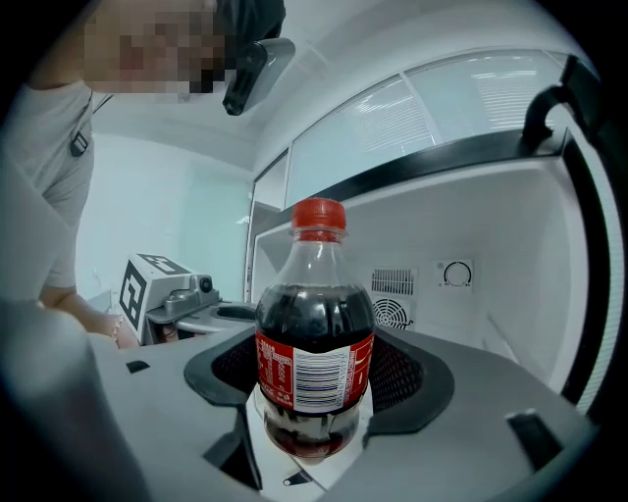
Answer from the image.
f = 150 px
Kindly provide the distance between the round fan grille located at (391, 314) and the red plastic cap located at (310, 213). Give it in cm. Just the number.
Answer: 26.9
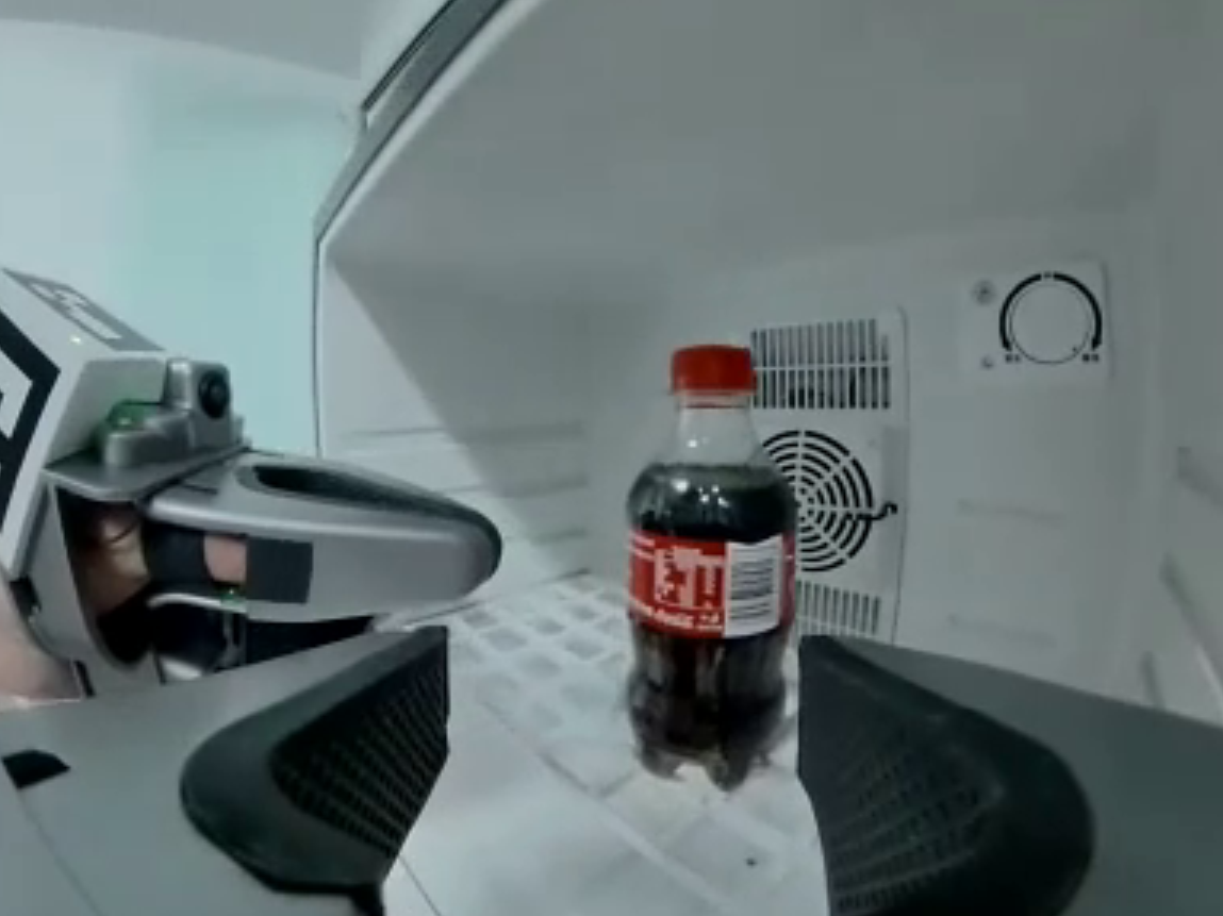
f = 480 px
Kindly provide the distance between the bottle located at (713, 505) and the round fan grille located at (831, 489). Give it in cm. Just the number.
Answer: 12.3
